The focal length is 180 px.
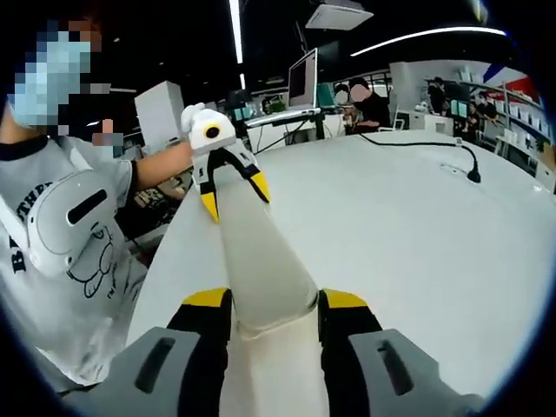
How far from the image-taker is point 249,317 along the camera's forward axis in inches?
3.75

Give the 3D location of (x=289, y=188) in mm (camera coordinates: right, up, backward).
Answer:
(25, 34, -315)

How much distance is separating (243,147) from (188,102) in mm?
5631

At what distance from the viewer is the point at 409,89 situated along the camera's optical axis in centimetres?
299.8

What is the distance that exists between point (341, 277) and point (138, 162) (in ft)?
1.56

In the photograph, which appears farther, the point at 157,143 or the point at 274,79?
the point at 274,79

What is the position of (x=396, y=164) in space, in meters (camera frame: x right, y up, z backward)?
(0.263, 0.094, -0.328)

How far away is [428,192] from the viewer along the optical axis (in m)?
0.21

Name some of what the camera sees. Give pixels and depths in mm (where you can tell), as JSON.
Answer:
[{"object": "person", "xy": [87, 327]}, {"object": "cutlery case", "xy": [252, 252], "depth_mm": 145}]

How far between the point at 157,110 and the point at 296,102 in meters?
4.27

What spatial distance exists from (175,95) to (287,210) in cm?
515.3

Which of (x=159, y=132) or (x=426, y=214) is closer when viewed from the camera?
(x=426, y=214)

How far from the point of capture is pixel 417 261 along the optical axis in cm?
12.6

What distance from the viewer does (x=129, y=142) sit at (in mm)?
3556

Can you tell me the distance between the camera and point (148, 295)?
0.15 metres

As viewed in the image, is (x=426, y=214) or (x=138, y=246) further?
(x=138, y=246)

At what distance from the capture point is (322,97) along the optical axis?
1513 millimetres

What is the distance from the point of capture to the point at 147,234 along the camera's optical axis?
17.41 inches
